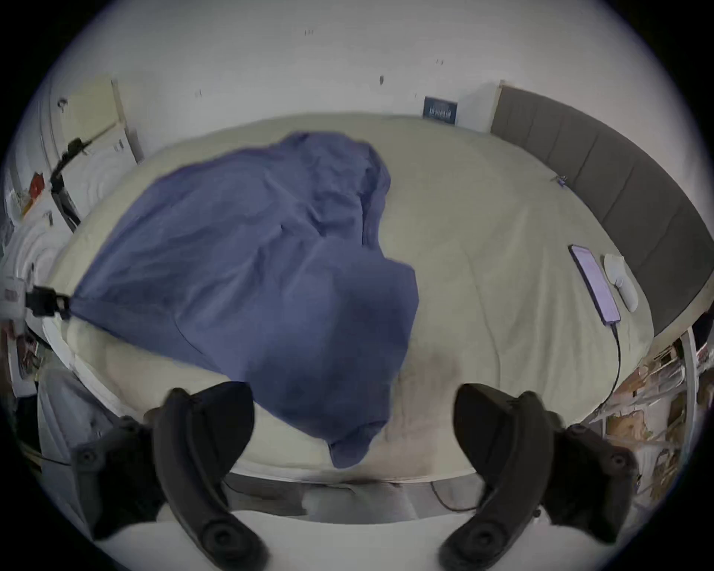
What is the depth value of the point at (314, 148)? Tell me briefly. 31 centimetres or so.
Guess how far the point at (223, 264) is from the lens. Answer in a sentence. Its depth is about 20 centimetres.
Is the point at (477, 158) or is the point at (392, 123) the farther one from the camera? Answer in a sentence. The point at (392, 123) is the more distant one.
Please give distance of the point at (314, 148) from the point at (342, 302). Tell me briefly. Around 29 centimetres.
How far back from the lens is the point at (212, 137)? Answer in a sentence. That's 64 centimetres.
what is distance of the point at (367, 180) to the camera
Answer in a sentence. That's 28 centimetres.
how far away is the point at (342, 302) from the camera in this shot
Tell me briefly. Close to 18 centimetres.
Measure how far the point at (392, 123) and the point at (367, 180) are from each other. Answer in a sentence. I get 52 centimetres.
